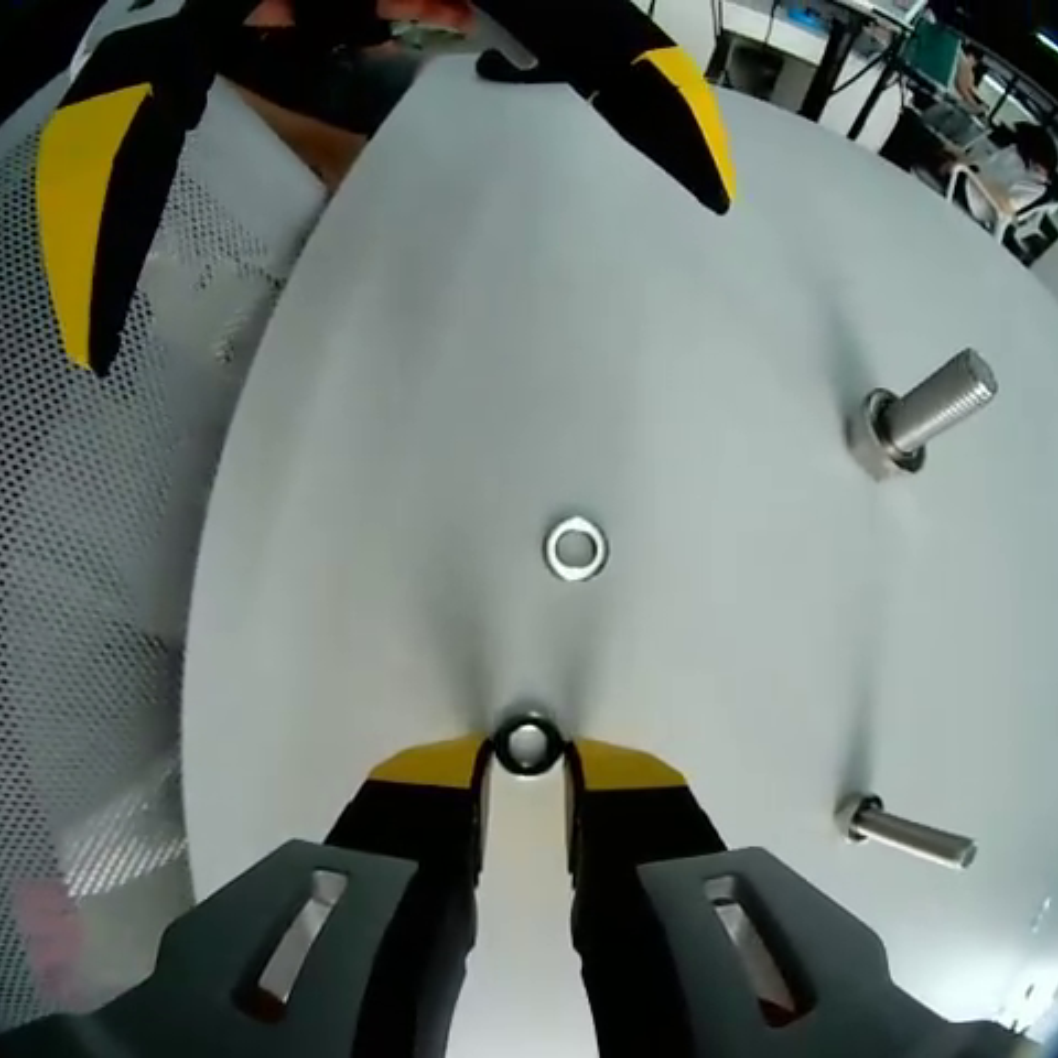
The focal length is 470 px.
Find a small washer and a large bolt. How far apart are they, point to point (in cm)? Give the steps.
Small washer: at (574, 530), depth ≈ 13.4 cm
Large bolt: at (889, 430), depth ≈ 12.4 cm
Gap in the image plane ≈ 12.5 cm
Depth gap = 13.4 − 12.4 = 1.0 cm
Straight-line distance = √(gap in the image plane² + depth gap²) = √(12.5² + 1.0²) = 12.5 cm
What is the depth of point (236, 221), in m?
0.148
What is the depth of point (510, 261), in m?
0.162
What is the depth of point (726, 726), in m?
0.120
